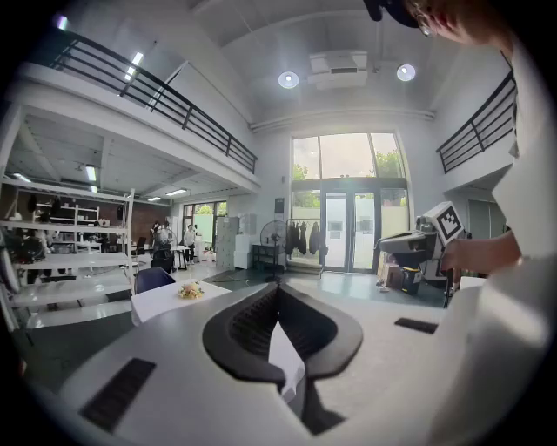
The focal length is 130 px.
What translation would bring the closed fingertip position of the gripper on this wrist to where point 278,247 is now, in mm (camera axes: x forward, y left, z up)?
(3780, -21, -808)

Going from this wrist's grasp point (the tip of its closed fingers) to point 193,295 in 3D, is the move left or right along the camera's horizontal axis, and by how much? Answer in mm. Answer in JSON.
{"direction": "left", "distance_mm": 647}

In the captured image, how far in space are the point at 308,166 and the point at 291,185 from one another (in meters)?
0.933

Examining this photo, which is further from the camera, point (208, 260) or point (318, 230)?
point (208, 260)

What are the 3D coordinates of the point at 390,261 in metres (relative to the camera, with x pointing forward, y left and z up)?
(2.478, -2.711, -1.019)

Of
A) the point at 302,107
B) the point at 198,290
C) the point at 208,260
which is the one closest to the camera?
the point at 198,290

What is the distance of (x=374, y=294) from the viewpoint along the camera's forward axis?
6.991ft

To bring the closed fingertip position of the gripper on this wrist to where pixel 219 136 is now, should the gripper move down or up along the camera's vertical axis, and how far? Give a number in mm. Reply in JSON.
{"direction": "up", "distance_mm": 2279}

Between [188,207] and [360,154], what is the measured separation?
807.6 cm

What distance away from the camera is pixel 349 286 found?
2685 millimetres

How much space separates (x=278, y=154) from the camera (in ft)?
14.593

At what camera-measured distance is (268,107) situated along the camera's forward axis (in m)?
4.304

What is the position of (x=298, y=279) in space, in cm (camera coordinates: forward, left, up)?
(326.4, -57.9, -158.9)

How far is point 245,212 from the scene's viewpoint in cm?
471.4

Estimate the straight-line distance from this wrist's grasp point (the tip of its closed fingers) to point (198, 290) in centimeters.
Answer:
113.1

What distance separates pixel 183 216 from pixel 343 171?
763.8 centimetres

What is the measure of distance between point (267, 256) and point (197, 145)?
11.453 ft

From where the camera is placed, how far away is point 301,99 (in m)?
3.803

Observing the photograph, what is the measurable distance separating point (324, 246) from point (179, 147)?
4.210m

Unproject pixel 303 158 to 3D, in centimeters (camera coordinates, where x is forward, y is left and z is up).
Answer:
(439.6, -93.9, 216.4)

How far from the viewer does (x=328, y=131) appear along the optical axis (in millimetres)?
4071

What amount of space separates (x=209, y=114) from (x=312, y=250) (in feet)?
15.213

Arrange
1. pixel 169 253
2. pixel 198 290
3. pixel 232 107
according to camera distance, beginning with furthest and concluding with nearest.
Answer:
pixel 232 107 > pixel 169 253 > pixel 198 290

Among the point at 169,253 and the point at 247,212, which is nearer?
the point at 169,253

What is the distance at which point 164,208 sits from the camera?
562.5 cm

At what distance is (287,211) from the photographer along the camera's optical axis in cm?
411.4

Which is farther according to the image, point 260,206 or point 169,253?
point 260,206
